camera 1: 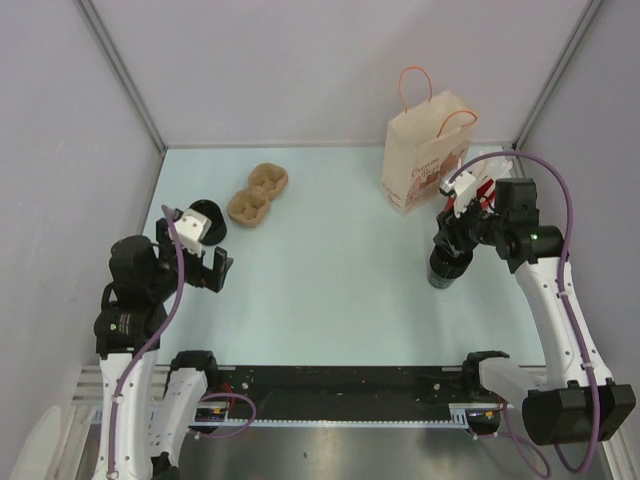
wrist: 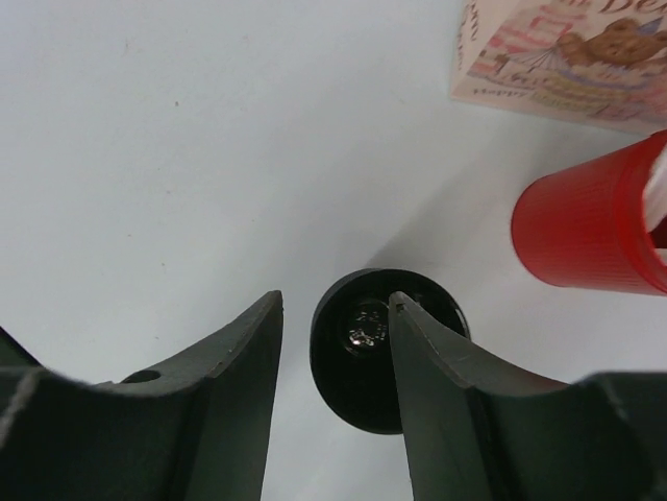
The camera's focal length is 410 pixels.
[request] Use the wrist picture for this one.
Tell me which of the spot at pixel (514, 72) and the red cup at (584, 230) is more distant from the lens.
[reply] spot at pixel (514, 72)
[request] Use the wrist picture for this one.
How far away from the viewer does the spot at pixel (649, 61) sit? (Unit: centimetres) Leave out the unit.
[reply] 27.3
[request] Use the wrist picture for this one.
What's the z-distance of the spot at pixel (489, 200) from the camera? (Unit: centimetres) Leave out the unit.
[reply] 37.4
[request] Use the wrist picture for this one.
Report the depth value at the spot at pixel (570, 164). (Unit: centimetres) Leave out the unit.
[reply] 37.9
